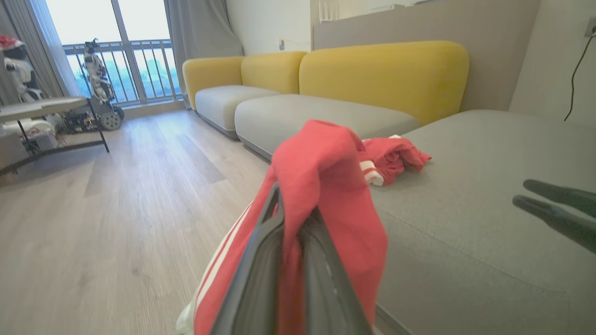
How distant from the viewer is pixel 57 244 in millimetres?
891

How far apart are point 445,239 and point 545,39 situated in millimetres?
1341

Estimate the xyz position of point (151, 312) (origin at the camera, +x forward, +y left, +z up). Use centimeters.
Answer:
(63.0, 41.3, -43.7)

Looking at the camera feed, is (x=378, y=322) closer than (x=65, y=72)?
Yes

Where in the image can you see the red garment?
(325,167)

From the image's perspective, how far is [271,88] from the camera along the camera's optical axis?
2.290 meters

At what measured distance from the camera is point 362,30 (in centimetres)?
161.1

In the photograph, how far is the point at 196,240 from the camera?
88.8 centimetres

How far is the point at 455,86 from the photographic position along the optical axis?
3.575 feet

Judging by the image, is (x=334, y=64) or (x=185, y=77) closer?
(x=334, y=64)

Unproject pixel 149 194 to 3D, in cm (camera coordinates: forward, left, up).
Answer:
(122.5, 79.6, -18.3)

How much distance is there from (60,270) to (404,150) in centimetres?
119.0

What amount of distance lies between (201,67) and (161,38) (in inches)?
46.26

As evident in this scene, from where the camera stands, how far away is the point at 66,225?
1.005 meters

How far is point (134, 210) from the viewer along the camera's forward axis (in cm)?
109.5

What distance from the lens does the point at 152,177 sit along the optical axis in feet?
4.628

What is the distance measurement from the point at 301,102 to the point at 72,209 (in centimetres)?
136.1

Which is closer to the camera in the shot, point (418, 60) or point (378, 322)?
point (378, 322)
